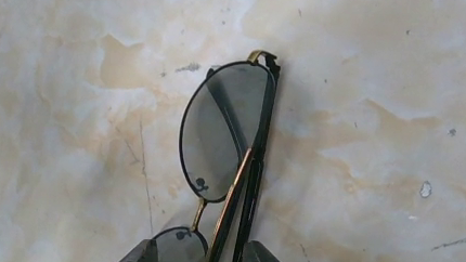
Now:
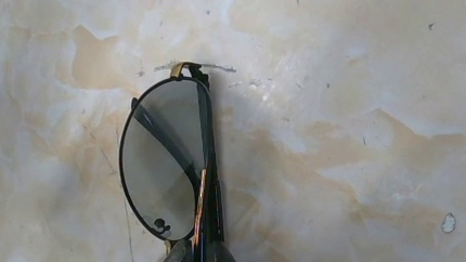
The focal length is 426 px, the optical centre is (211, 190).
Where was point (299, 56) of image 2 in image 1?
[301, 57]
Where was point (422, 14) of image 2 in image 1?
[400, 22]
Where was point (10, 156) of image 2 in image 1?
[38, 150]
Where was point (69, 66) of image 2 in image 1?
[98, 69]
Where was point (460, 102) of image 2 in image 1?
[432, 91]
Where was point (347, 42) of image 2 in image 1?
[341, 45]
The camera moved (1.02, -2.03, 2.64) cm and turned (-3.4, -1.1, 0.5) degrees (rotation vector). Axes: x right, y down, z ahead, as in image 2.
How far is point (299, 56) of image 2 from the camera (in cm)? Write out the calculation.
Same point in image 1: (301, 57)
Lens distortion: small
Corrected for the turn = (301, 57) rotated by (3.4, 1.1, -0.5) degrees = (310, 27)
Parallax in y = 27 - 56 = -29 px
Pixels from centre = 27 - 190 = -163 px
Depth = (focal length * move down - pixels from centre * move ahead) / parallax = (426 * (-2.03) - (-163) * 2.64) / (-29) = (-864.78 - (-430.32)) / (-29) = -434.46 / (-29) = 15.0 cm
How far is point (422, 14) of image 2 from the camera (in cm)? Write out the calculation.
Same point in image 1: (400, 22)
Lens distortion: small
Corrected for the turn = (400, 22) rotated by (3.4, 1.1, -0.5) degrees = (413, -11)
Parallax in y = -11 - 14 = -25 px
Pixels from centre = -11 - 190 = -201 px
Depth = (focal length * move down - pixels from centre * move ahead) / parallax = (426 * (-2.03) - (-201) * 2.64) / (-25) = (-864.78 - (-530.64)) / (-25) = -334.14 / (-25) = 13.4 cm
